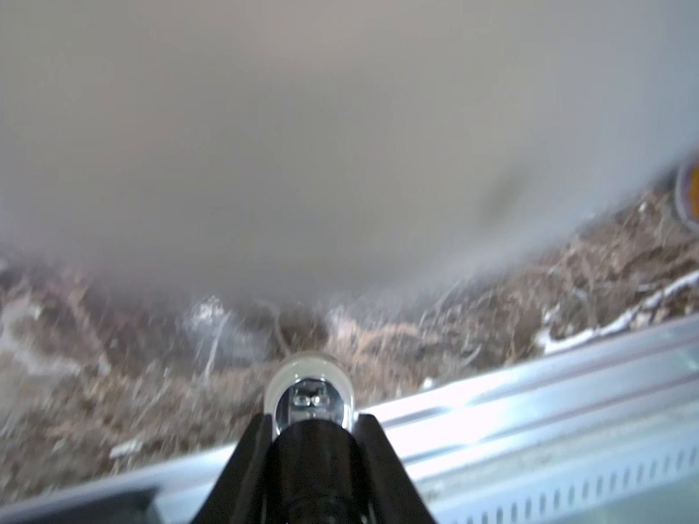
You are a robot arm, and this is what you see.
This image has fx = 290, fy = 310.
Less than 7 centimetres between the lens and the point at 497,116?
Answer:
Nope.
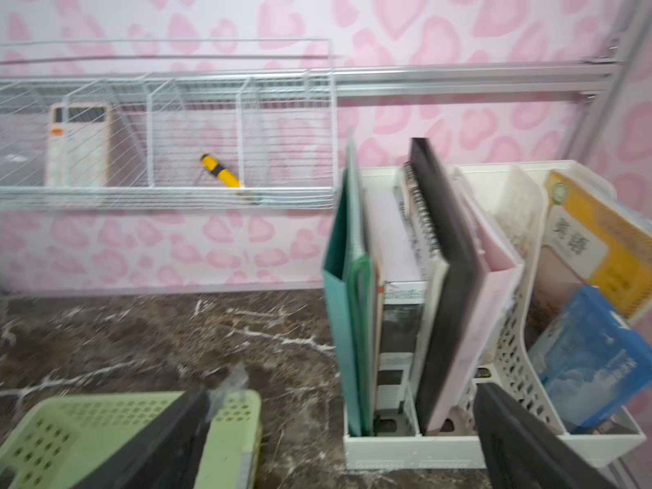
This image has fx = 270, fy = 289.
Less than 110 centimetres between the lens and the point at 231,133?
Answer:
Yep.
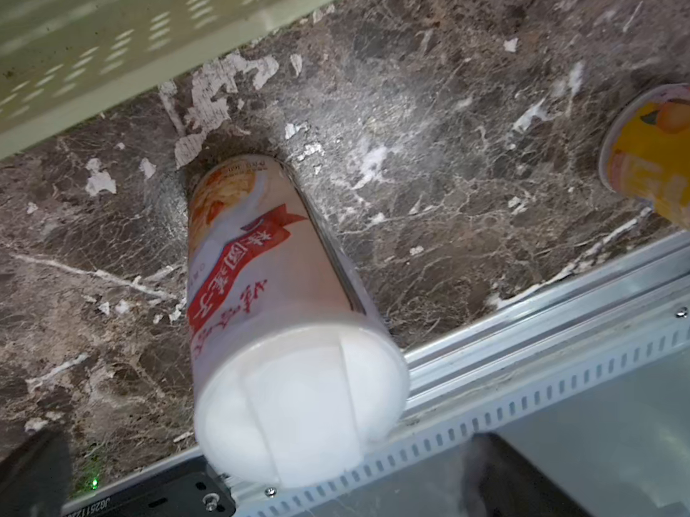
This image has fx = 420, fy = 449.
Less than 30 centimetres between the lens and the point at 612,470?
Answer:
Nope.
